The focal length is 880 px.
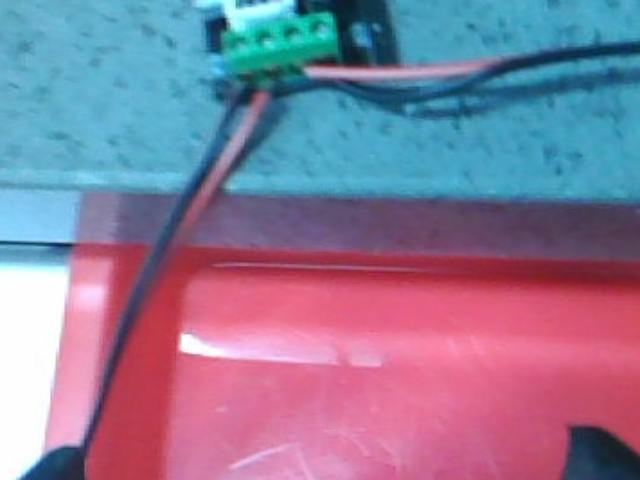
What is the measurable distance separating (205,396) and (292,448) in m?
0.030

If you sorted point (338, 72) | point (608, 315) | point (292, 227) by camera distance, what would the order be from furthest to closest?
point (608, 315) → point (292, 227) → point (338, 72)

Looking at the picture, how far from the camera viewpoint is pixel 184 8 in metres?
0.190

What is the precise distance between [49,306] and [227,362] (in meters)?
0.063

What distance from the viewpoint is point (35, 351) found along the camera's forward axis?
10.88 inches

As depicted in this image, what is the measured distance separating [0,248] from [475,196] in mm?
182

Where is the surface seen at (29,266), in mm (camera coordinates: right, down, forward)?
(-94, 9, 286)

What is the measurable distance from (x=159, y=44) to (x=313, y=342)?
10.5 centimetres

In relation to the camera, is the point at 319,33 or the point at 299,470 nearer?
the point at 319,33

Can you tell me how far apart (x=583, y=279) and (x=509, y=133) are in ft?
0.310

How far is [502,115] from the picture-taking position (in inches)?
6.70

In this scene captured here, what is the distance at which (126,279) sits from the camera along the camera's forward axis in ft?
0.820

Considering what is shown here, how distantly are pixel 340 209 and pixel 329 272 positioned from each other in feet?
0.281

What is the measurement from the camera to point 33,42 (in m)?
0.193

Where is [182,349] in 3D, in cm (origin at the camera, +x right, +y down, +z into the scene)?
(-4.1, 3.3, 26.4)

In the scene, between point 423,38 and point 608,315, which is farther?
point 608,315

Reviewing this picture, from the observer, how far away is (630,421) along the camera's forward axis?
23.7 cm

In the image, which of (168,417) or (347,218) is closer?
(347,218)

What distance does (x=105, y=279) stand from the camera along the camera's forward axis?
247 millimetres

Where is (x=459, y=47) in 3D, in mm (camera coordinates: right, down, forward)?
(28, -38, 177)

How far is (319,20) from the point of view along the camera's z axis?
16.9 cm

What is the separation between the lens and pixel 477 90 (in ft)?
0.565

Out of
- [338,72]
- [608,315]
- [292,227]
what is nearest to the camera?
[338,72]
